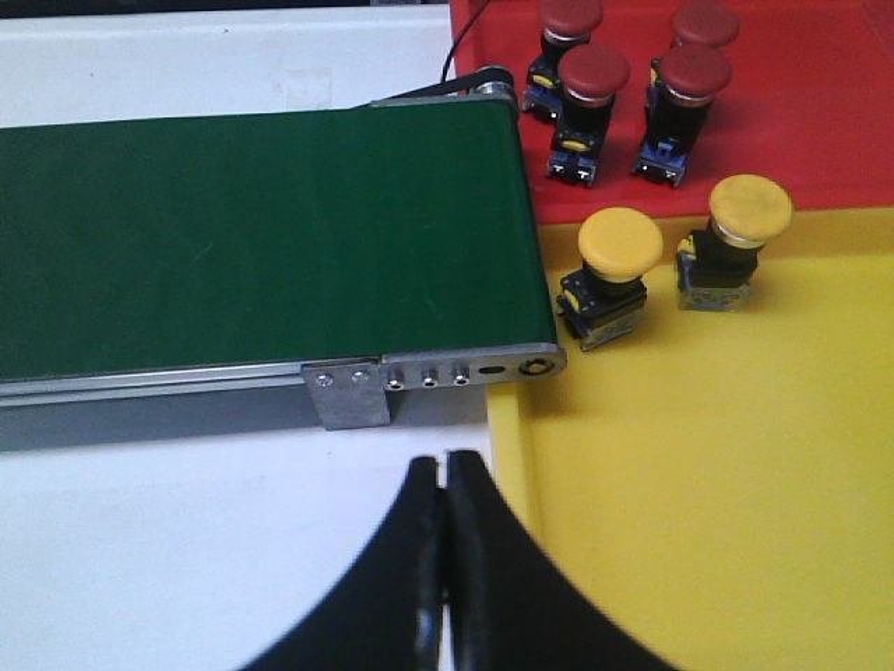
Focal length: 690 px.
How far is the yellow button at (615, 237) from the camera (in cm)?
32.3
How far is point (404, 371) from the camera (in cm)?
29.4
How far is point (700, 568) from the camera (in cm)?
31.0
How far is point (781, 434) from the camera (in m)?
0.34
